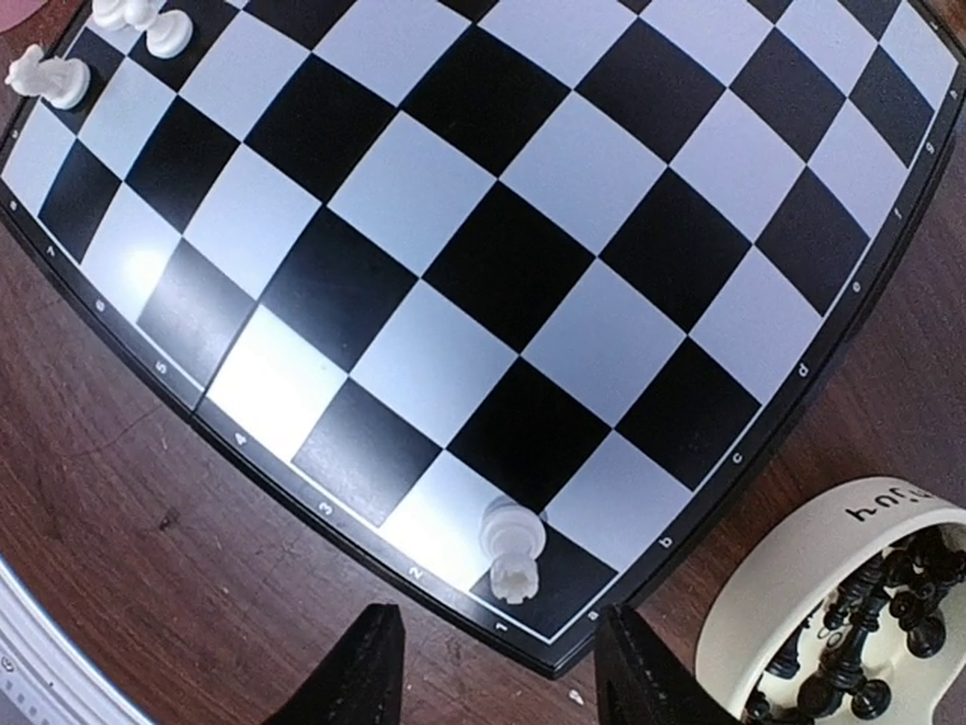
<question>aligned with the board near (455, 256) within 3 cm?
A. No B. Yes</question>
<answer>A. No</answer>
<question>With 4 cm more along my pointing direction, would I still be short of the board near (455, 256)?
A. Yes B. No</question>
<answer>A. Yes</answer>
